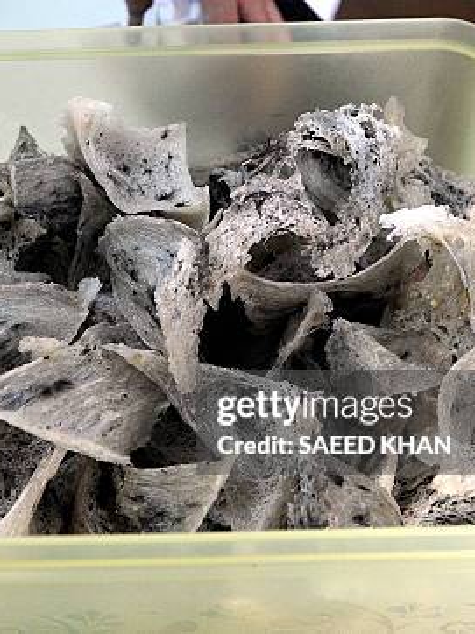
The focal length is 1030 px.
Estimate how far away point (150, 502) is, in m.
0.355
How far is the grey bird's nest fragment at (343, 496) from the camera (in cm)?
34.2
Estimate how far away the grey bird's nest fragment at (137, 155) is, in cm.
44.7
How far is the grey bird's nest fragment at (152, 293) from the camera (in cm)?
39.5
